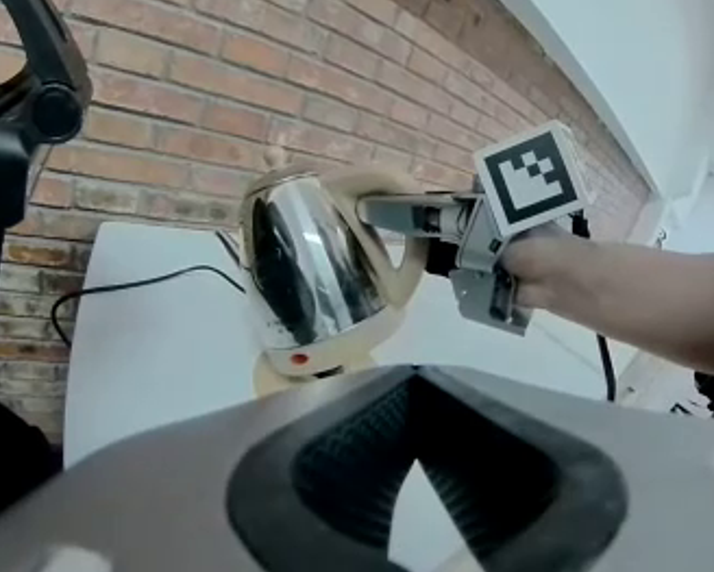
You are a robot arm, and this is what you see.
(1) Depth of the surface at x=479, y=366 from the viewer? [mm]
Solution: Approx. 531 mm.
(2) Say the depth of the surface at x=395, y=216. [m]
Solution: Approx. 0.275 m.
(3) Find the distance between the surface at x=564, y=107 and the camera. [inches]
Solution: Approx. 36.7 in.
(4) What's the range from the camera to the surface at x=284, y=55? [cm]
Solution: Approx. 48.2 cm.
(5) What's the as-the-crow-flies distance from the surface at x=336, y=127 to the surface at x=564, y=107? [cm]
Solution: Approx. 93.0 cm.
